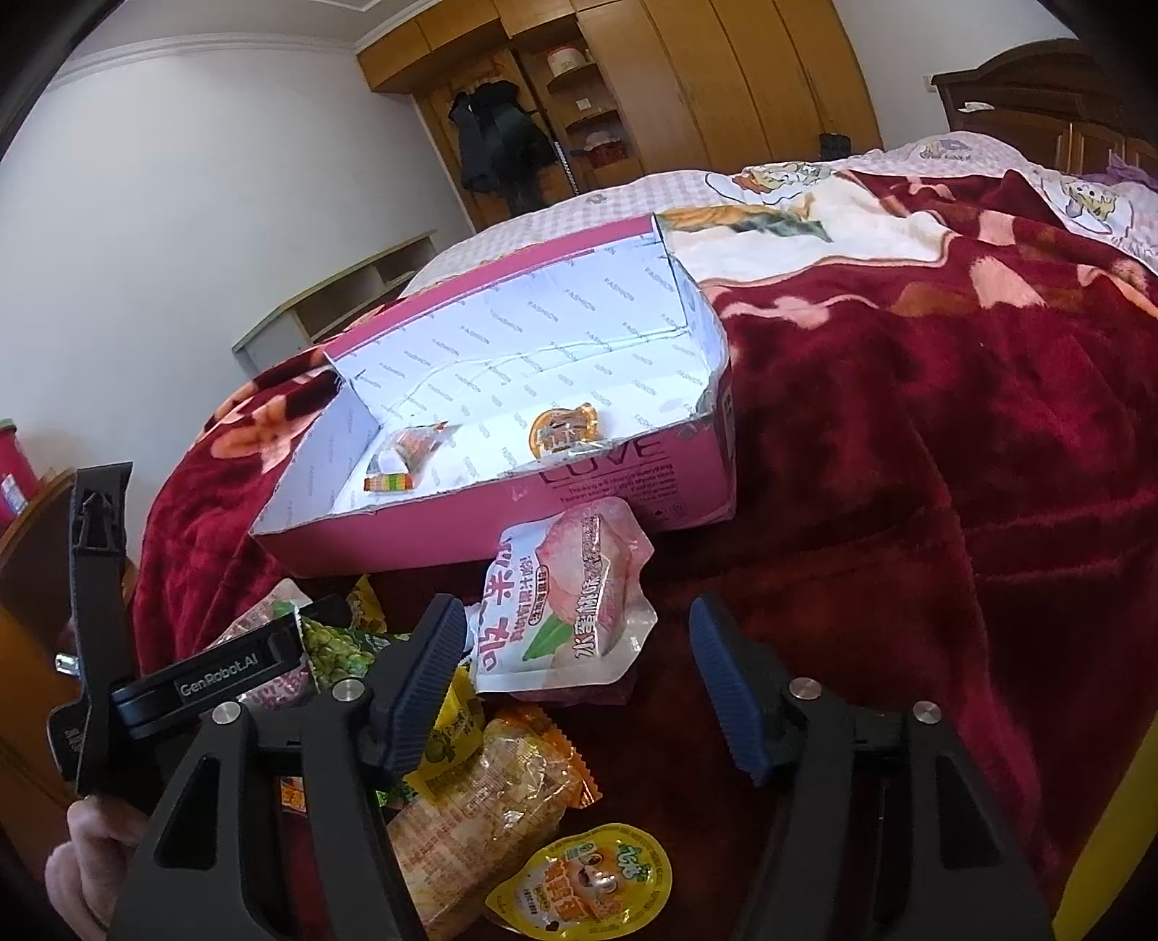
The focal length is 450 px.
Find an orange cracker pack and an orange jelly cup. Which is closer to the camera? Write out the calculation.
Orange cracker pack: pixel (477, 817), depth ≈ 10.2 cm
Orange jelly cup: pixel (561, 431), depth ≈ 22.0 cm
Compare the depths: 10.2 < 22.0
Closer: orange cracker pack
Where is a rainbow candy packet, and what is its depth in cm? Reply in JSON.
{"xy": [404, 457], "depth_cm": 26.8}
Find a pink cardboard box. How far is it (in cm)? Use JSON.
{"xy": [459, 531], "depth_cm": 18.4}
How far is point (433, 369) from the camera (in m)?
0.32
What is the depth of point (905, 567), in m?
0.11
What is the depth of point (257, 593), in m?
0.27
